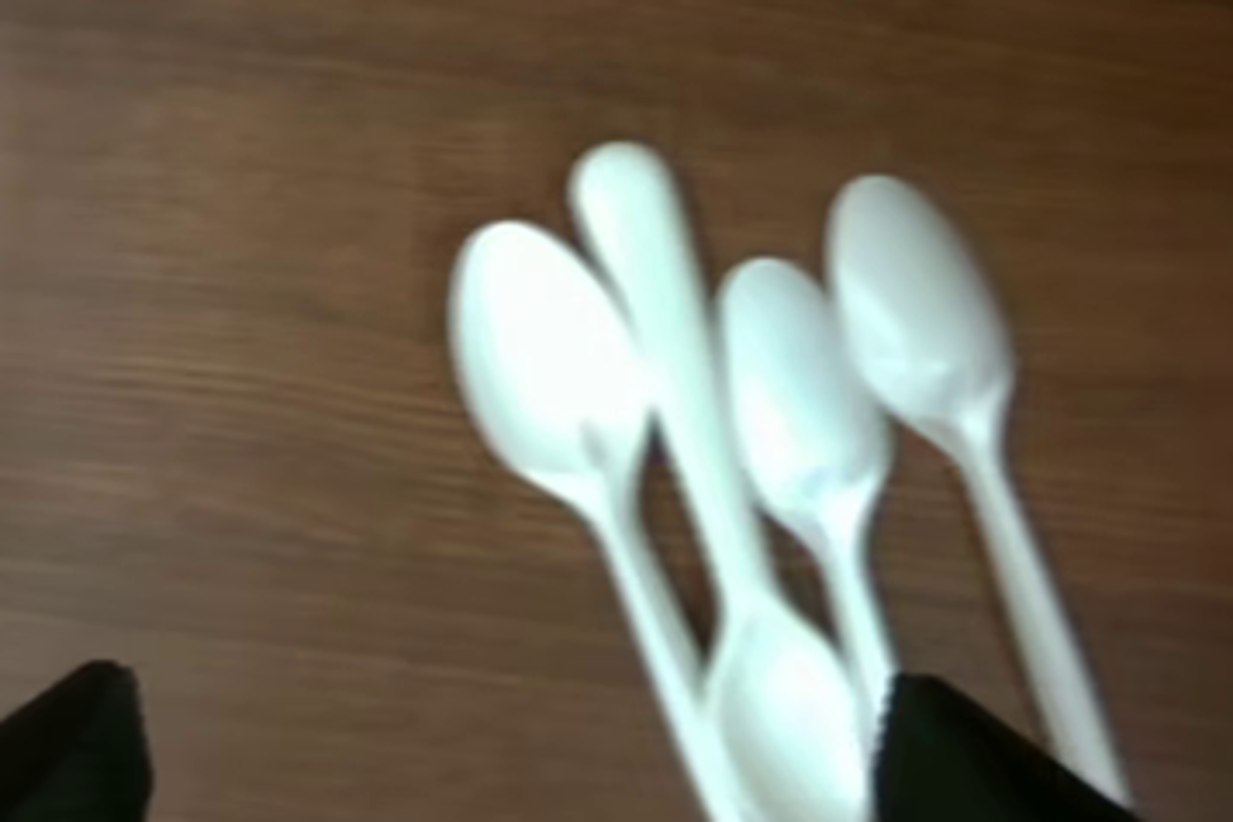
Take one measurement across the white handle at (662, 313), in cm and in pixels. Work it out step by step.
Real size ~ 10.4 cm
Opposite edges: (607, 147), (758, 599)
Apparent size = sqrt((758 - 607)**2 + (599 - 147)**2) = 477 px
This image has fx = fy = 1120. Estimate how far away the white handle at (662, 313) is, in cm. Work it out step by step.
Distance from the camera = focal length * real size / apparent size = 1120 * 10.4 / 477 = 24.4 cm
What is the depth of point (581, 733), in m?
0.25
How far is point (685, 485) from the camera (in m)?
0.25
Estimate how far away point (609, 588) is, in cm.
25.1
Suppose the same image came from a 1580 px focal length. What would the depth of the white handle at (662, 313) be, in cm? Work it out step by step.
Distance from the camera = focal length * real size / apparent size = 1580 * 10.4 / 477 = 34.4 cm
